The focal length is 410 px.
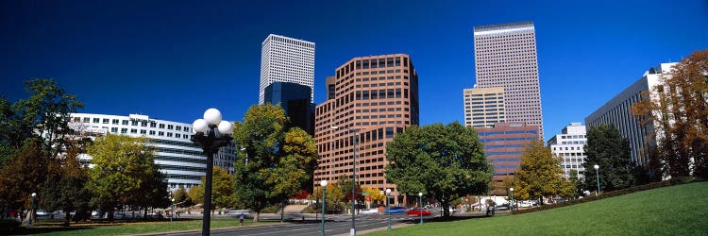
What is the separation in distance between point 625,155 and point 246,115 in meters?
57.5

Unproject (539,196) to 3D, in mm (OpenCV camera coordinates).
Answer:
(25998, 11047, 57250)

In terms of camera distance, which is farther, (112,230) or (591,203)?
(112,230)

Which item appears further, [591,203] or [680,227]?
[591,203]

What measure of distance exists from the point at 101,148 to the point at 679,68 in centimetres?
6661

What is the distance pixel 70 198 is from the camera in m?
48.1

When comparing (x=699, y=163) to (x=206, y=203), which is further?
(x=699, y=163)

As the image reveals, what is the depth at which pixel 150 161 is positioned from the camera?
187 feet

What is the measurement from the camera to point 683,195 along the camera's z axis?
69.7 feet

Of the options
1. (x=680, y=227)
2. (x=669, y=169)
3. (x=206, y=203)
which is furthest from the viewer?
(x=669, y=169)

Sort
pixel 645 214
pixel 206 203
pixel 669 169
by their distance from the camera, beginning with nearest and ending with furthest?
pixel 206 203
pixel 645 214
pixel 669 169

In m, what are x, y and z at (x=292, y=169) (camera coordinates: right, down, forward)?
(-7.15, 5.95, 47.22)

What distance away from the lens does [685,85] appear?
3975 centimetres

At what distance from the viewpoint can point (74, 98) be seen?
53656 mm

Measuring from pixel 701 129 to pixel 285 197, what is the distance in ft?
140

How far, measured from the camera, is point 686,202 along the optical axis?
18.6 meters

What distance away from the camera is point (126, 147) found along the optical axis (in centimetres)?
5291

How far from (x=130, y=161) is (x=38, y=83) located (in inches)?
587

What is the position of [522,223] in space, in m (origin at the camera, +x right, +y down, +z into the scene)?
(10.05, 6.28, 24.38)

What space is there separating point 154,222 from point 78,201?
8876mm

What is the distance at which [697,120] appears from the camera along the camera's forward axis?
39.5 metres

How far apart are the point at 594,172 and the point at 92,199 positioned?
7149cm

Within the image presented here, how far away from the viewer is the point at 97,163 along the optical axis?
51.4 meters
